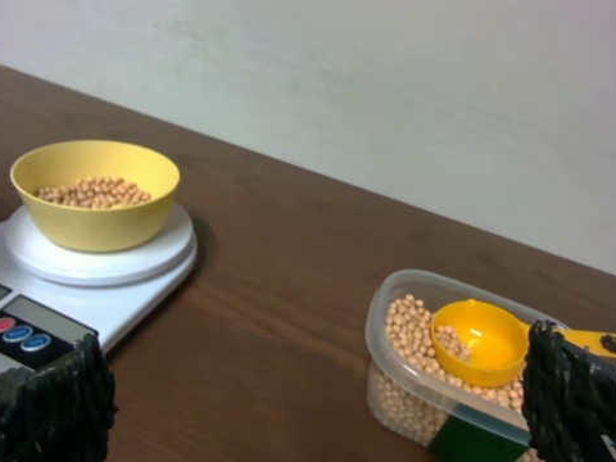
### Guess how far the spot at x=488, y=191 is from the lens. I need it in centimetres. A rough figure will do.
That's 58 centimetres.

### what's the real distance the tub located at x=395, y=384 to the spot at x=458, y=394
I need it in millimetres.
About 37 millimetres.

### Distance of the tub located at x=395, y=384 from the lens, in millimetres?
It's 254 millimetres away.

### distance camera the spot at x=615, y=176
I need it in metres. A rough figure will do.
Roughly 0.52 metres from the viewpoint.

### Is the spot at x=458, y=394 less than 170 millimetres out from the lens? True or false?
false

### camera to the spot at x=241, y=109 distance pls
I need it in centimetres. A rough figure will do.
That's 63 centimetres.

